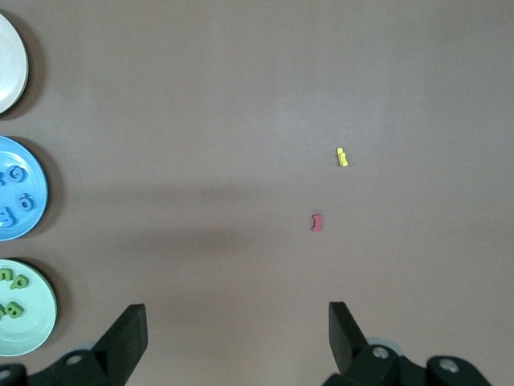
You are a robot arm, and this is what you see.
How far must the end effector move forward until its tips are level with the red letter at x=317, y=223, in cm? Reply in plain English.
Depth-wise, along the approach, the red letter at x=317, y=223 lies in front of the fingers by 42.5 centimeters.
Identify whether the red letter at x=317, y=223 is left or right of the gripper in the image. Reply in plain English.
Measured against the claw, the red letter at x=317, y=223 lies right.
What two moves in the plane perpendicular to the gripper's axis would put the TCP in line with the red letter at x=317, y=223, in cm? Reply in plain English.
To line the gripper up with the red letter at x=317, y=223 in its own frame, it should move 12.7 centimeters right and 4.4 centimeters down.
